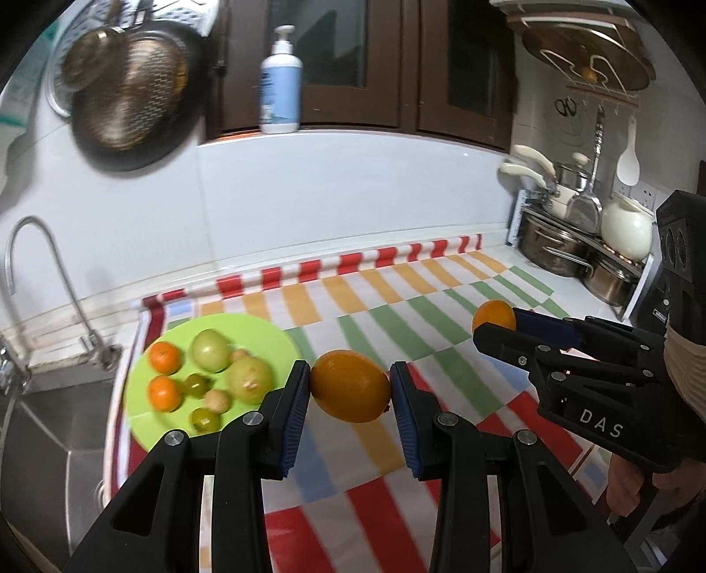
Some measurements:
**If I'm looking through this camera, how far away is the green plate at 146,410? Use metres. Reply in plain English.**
0.22 meters, roughly.

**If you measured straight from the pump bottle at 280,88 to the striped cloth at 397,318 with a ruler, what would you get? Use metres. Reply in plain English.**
Looks like 0.39 meters.

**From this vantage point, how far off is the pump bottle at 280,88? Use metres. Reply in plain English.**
It's about 0.30 meters away.

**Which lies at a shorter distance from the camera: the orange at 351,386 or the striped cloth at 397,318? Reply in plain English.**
Closer: the orange

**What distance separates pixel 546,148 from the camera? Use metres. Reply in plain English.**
Approximately 0.55 meters.

